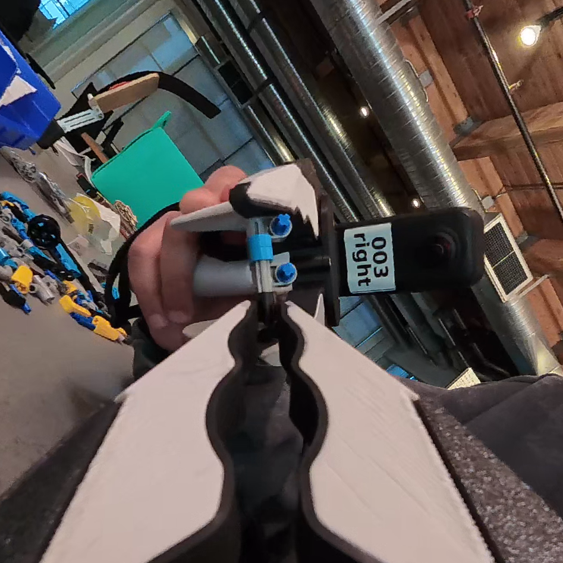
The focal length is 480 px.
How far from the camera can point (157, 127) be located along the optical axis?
4.919ft

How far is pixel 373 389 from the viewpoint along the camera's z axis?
0.312 ft

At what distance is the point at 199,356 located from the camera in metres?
0.106

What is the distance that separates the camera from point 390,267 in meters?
0.285

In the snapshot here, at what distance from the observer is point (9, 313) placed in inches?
12.76

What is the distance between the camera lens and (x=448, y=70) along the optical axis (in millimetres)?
4376

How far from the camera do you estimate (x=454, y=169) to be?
3.989 m
